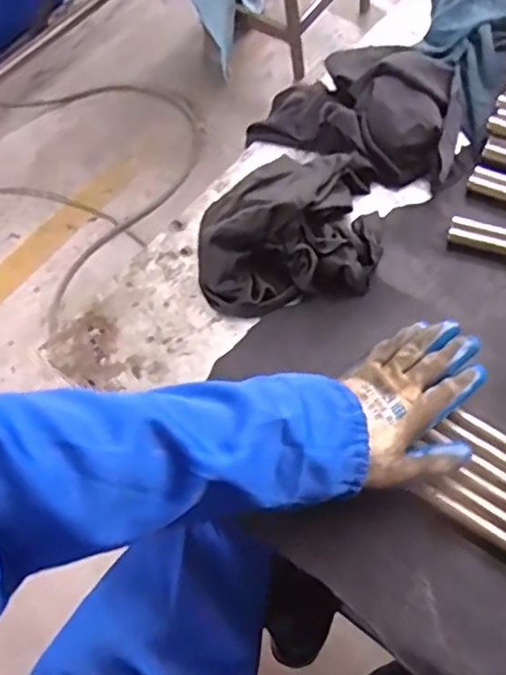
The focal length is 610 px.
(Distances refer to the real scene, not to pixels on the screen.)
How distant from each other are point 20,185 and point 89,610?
135.8 centimetres

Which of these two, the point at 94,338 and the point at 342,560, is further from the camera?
the point at 94,338

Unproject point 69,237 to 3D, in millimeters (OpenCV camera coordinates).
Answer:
(-443, -239, 1599)

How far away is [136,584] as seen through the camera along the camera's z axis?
0.528 metres

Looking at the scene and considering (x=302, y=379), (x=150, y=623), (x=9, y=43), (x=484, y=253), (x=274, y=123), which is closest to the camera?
(x=302, y=379)

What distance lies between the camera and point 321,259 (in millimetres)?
556

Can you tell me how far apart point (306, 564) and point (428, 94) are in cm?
47.0

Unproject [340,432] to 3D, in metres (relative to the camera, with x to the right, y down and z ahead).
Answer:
(0.060, 0.065, 0.408)

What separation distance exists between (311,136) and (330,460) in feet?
1.330

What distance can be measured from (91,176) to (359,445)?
57.66 inches

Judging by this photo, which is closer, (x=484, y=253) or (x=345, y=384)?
(x=345, y=384)

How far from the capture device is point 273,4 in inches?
74.93

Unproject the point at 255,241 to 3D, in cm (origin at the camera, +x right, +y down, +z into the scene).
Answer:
(0.4, -8.6, 57.4)

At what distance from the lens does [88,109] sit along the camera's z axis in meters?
1.784

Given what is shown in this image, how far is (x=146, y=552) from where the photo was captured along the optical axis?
1.770 feet

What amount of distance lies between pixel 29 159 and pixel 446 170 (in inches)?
52.62

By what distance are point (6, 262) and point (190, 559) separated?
1.229 m

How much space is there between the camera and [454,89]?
0.641 m

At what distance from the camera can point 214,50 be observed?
1.828 metres

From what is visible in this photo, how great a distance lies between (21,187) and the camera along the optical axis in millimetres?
1666

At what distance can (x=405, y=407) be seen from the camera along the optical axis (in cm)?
43.7

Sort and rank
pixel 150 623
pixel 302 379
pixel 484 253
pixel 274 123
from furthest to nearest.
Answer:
pixel 274 123 > pixel 484 253 > pixel 150 623 > pixel 302 379

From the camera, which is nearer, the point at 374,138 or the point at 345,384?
the point at 345,384
